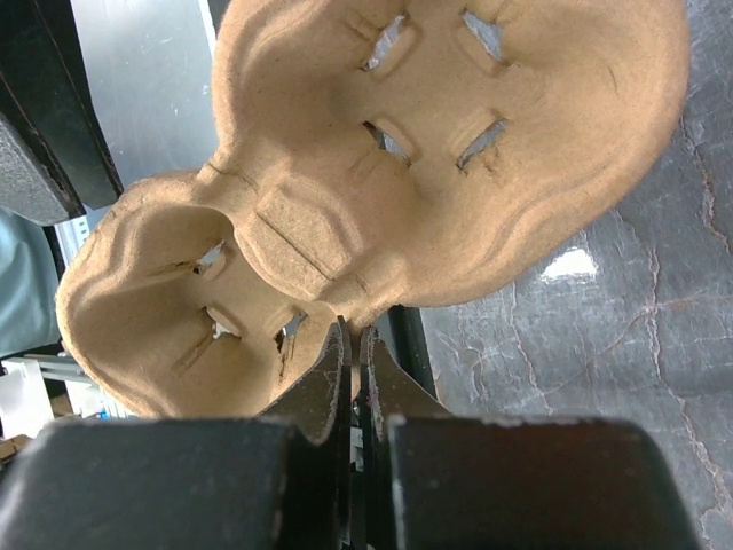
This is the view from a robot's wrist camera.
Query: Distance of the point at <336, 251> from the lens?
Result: 13.1 centimetres
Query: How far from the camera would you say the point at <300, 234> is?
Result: 13.2 centimetres
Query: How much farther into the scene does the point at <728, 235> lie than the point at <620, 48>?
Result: 9.7 centimetres
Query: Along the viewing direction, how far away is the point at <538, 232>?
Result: 12.1 centimetres
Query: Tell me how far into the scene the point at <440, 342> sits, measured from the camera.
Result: 30.5 centimetres
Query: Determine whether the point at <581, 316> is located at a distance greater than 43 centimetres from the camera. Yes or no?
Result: no
